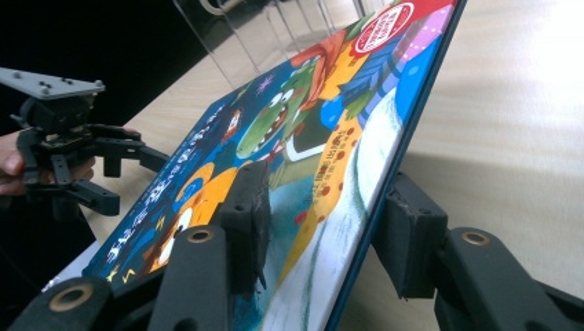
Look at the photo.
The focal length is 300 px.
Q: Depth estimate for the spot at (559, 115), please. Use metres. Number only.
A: 0.166
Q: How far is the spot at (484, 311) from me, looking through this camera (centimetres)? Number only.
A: 5.0
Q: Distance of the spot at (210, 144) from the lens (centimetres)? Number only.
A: 22.8
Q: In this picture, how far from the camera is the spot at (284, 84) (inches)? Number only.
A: 8.0
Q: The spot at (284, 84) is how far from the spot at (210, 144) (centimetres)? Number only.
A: 7.3
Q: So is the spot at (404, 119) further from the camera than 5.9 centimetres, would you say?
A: Yes.
